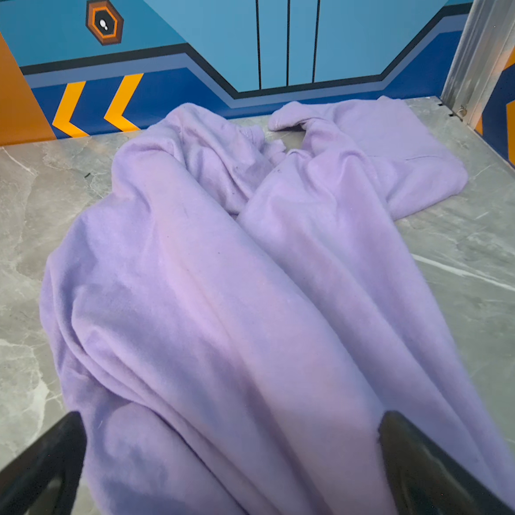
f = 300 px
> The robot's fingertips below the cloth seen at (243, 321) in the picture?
yes
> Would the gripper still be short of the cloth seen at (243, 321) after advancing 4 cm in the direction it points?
yes
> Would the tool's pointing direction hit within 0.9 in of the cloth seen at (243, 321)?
yes
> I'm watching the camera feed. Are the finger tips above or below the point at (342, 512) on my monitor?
above
